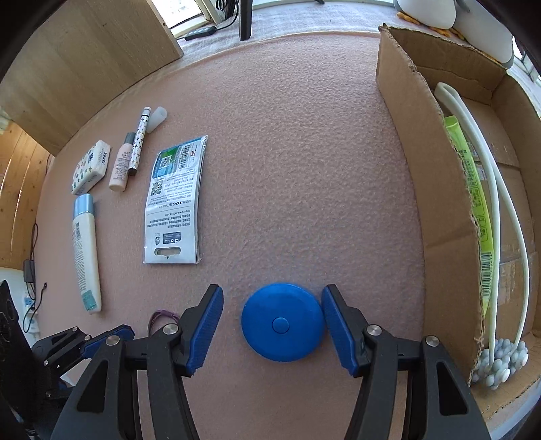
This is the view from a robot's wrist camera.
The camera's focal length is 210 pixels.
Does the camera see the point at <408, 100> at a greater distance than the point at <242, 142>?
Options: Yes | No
No
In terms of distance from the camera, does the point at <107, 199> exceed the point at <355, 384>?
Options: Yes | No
Yes
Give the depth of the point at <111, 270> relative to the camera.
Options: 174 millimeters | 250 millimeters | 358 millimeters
174 millimeters
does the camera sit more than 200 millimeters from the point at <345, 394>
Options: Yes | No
No
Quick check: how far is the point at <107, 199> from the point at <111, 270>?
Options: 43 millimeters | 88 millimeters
88 millimeters
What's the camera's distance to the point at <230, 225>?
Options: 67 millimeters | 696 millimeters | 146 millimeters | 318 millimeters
146 millimeters
